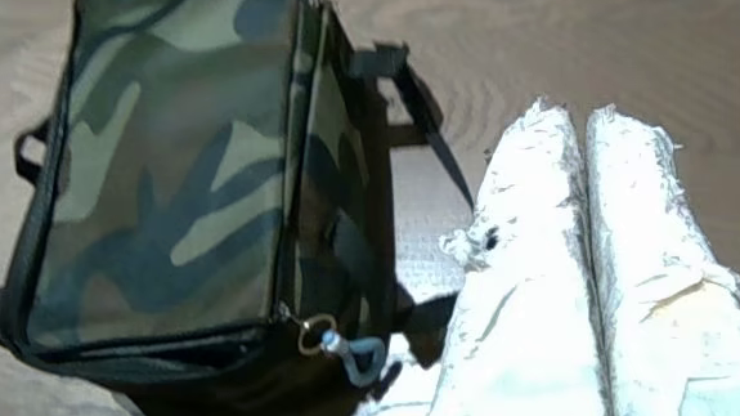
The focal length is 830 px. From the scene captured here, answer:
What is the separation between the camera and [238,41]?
61.1cm

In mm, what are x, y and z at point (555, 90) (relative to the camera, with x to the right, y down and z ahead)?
(170, -107, 745)

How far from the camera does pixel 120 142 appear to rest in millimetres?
609

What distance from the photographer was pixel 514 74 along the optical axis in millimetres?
759

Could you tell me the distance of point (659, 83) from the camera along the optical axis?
72.9 centimetres

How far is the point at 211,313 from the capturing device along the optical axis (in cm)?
54.2

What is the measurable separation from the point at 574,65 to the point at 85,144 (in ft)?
1.366

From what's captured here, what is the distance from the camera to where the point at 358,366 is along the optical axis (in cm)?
63.0

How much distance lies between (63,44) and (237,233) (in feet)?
1.338

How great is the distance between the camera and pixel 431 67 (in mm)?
778

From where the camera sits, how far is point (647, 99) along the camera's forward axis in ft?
2.380

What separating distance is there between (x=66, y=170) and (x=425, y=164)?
0.941ft

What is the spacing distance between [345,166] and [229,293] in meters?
0.136

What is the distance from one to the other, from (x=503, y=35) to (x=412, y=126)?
12.6 centimetres

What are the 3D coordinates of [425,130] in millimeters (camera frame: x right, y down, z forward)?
(51, -69, 749)

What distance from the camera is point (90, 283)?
1.900ft

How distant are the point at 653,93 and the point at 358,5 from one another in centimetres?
29.5

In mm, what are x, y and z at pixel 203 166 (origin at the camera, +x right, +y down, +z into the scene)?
(-108, -27, 579)
